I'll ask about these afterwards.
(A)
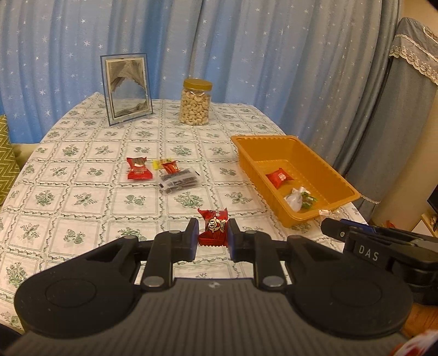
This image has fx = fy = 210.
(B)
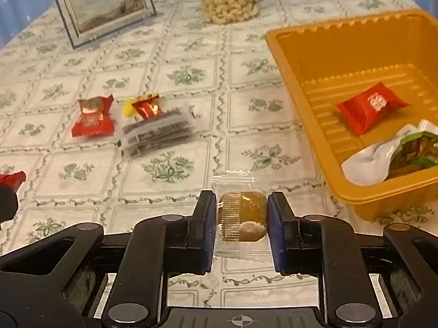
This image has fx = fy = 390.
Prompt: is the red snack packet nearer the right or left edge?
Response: right

